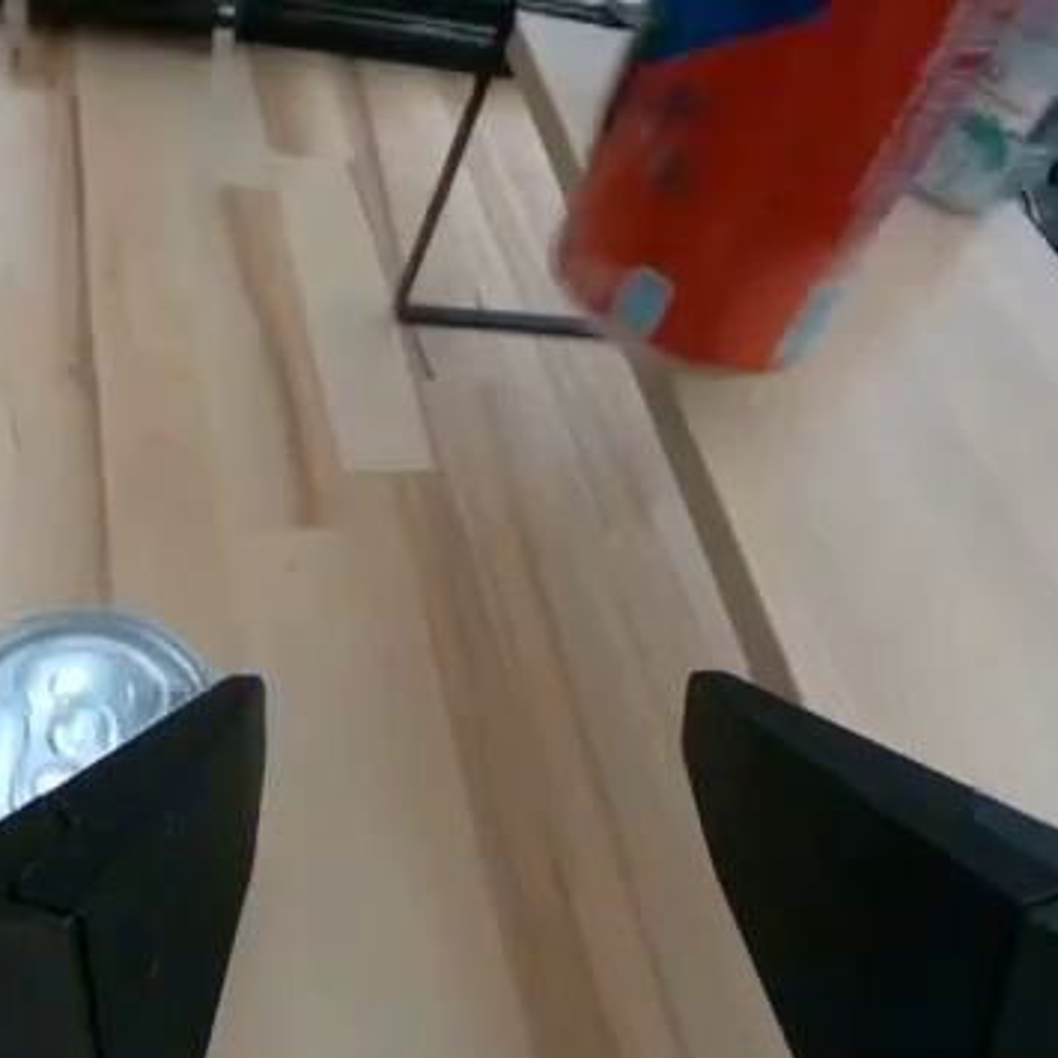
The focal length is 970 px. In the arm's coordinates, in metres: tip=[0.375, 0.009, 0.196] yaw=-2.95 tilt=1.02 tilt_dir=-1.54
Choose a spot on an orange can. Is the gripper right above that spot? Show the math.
Orange can: pixel (782, 105)
Where the gripper would land: (246, 1039)
Gap right in the picture ≈ 0.055 m
Gap up in the picture ≈ 0.118 m
Picture right, in the arm's axes = (cos(yaw), sin(yaw)) = (cos(-2.95), sin(-2.95)) = (-0.982, -0.190)
Picture up, in the arm's axes = (-sin(yaw), cos(yaw)) = (0.190, -0.982)
Move = gap right · picture right + gap up · picture up = 0.055 · (-0.982, -0.190) + 0.118 · (0.190, -0.982) = (-0.032, -0.126) m
Target = tip + move = (0.375, 0.009) + (-0.032, -0.126) = (0.343, -0.117) m
Length of the move = √((-0.032)² + (-0.126)²) = 0.130 m
Lined up (within 0.02 m)? 0.130 ≥ 0.02, so no
